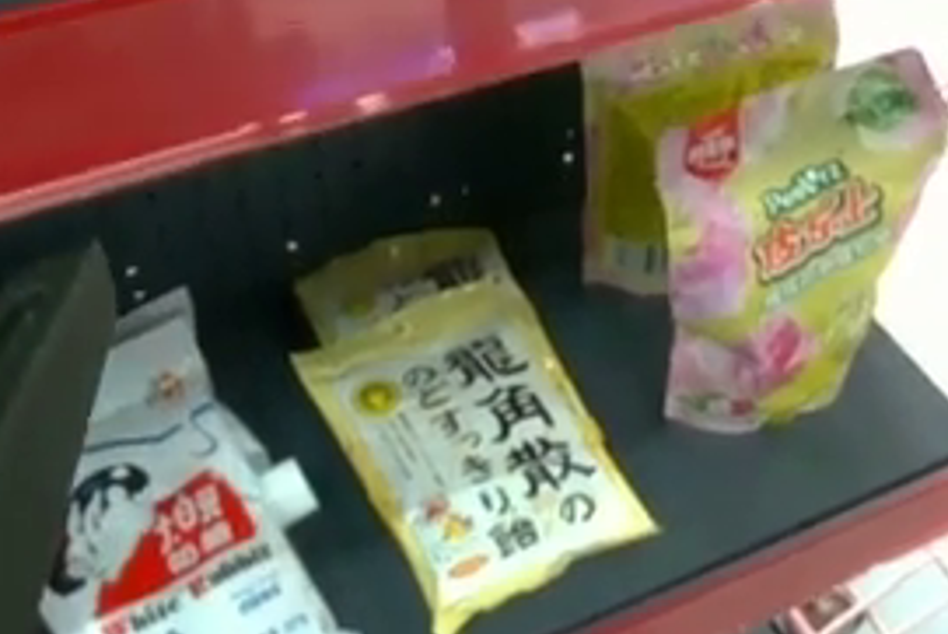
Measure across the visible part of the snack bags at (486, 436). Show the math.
Physical size ≈ 13.1 cm
Opposite edges: (371, 498), (575, 390)
Apparent size = sqrt((575 - 371)^2 + (498 - 390)^2) = 231 px
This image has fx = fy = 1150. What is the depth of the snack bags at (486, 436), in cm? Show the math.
Depth = focal length * physical size / apparent size = 1150 * 13.1 / 231 = 65.2 cm
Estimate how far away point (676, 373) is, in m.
0.645
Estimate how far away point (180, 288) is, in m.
0.694
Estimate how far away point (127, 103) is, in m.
0.241
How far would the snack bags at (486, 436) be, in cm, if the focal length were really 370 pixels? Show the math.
Depth = focal length * physical size / apparent size = 370 * 13.1 / 231 = 21.0 cm
